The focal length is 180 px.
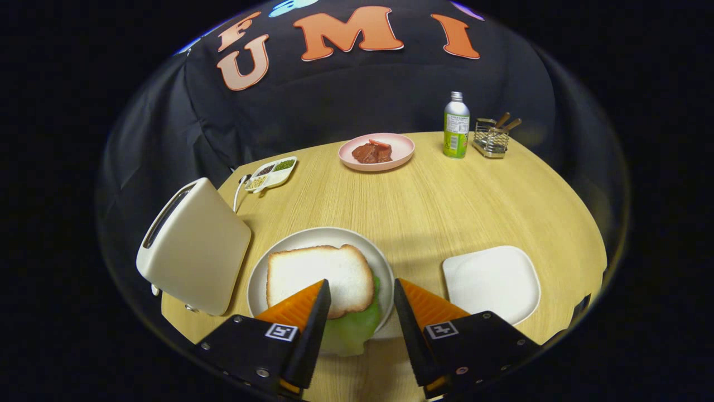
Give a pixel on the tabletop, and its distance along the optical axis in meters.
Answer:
(435, 206), 0.316 meters

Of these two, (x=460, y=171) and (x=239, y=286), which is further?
(x=460, y=171)

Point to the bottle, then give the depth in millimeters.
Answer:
[457,126], 353 millimeters

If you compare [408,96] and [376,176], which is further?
[408,96]

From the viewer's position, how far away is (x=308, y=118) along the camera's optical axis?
0.655 metres

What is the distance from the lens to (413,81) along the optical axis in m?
0.495

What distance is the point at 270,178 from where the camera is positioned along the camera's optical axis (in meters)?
0.466

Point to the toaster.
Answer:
[194,246]

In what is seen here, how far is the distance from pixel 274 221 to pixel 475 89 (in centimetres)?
86.7

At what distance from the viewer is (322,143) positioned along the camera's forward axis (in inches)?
29.47

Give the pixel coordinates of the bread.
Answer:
(318, 276)

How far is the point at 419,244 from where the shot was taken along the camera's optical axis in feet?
0.855

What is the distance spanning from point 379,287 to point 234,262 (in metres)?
0.240

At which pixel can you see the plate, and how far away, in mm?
[298,240], 265 mm

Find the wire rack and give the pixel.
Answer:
(490, 138)

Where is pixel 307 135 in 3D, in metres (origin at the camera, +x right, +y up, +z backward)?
(-0.241, 0.369, -0.720)

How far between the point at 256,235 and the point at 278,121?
2.094 ft

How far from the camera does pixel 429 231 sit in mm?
275

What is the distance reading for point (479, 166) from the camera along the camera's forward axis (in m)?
0.388

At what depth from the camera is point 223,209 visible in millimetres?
243

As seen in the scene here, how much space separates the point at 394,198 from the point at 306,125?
0.587 metres

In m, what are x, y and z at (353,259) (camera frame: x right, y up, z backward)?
(-0.009, -0.065, -0.194)

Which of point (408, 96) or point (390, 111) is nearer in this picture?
point (408, 96)
